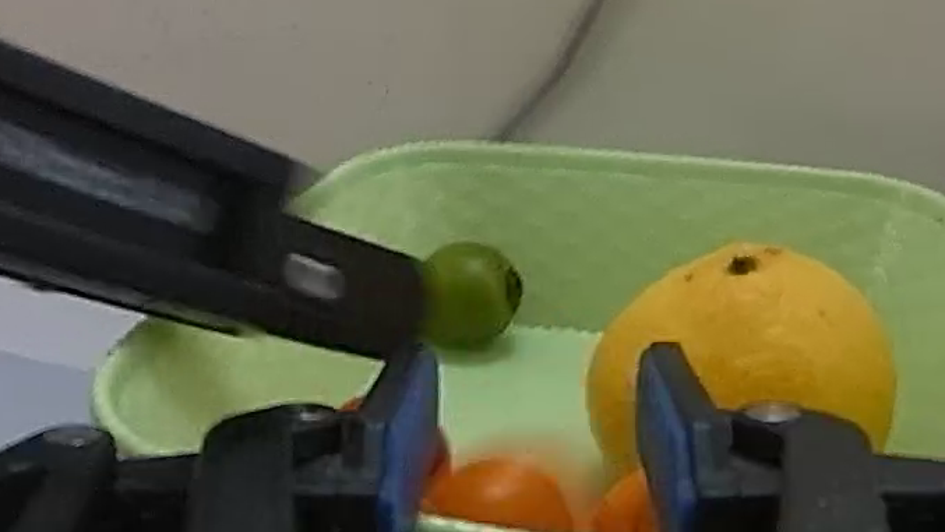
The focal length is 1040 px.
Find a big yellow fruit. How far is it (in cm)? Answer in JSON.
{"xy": [769, 324], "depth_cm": 19.5}
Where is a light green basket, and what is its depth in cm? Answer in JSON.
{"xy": [584, 224], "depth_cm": 30.3}
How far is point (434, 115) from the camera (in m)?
0.384
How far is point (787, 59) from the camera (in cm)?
35.6
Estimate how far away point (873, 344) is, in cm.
20.0
